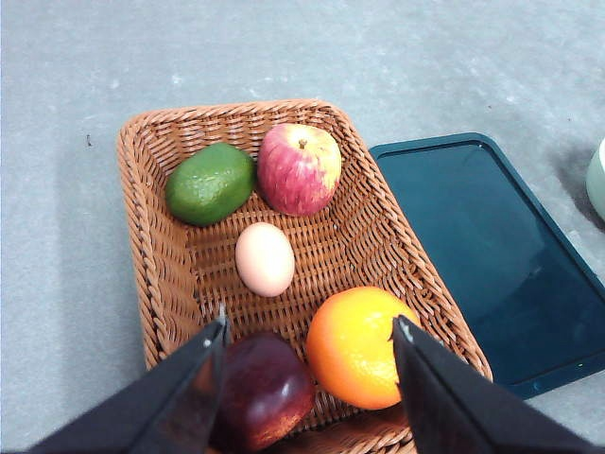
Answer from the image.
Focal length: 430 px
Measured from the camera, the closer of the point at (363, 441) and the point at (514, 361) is the point at (363, 441).
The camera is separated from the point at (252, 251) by 314 millimetres.
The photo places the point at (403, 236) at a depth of 325 millimetres.
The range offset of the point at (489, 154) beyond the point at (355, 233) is 124 millimetres.
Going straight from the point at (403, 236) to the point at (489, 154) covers 227 millimetres.
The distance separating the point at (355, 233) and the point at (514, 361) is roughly 162 millimetres.
